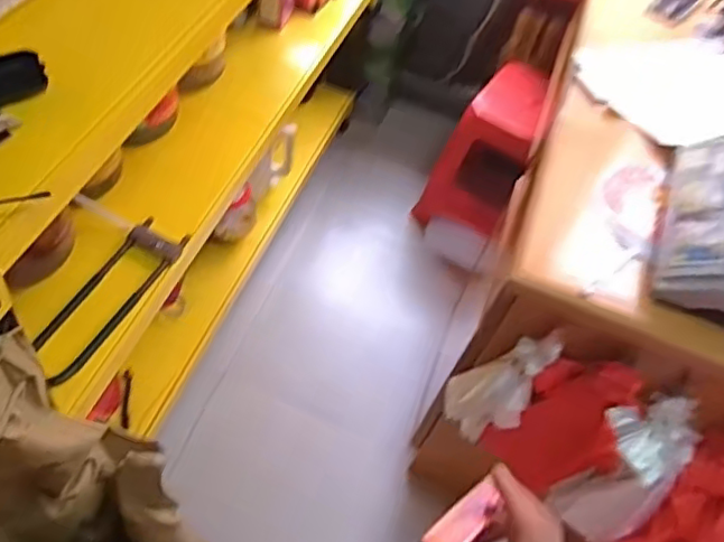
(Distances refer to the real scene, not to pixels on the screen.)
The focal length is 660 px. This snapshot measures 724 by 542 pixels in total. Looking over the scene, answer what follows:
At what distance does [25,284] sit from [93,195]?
0.708ft

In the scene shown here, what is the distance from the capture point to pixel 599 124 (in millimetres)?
1247

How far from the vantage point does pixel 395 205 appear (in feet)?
7.84

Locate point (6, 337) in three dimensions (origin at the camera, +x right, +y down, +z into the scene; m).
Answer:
(-0.364, 0.067, 0.644)

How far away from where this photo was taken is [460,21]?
241.0 centimetres

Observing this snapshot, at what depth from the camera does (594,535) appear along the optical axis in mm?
1167

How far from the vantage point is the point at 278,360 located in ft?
6.13

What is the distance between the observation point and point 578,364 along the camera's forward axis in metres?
1.10

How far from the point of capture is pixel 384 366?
1.98 meters

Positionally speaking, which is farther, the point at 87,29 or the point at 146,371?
the point at 146,371

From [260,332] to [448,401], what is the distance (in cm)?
77.1

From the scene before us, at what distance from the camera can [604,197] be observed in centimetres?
109.8

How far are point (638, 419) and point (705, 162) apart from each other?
1.364ft

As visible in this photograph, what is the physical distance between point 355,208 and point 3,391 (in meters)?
1.72

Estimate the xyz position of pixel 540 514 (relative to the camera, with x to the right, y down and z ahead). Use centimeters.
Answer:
(11.4, 15.8, 46.2)

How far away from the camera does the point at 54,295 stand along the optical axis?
3.415 ft

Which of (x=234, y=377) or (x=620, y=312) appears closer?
(x=620, y=312)

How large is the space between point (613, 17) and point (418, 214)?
0.89 meters

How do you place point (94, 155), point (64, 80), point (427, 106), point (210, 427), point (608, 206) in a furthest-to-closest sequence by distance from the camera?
point (427, 106) > point (210, 427) > point (608, 206) > point (64, 80) > point (94, 155)

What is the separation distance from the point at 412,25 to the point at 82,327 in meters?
1.74

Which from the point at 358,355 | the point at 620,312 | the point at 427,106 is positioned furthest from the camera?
the point at 427,106

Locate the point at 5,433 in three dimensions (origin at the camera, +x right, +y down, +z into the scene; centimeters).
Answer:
(-39.1, 17.7, 69.7)

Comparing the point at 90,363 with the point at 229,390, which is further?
the point at 229,390
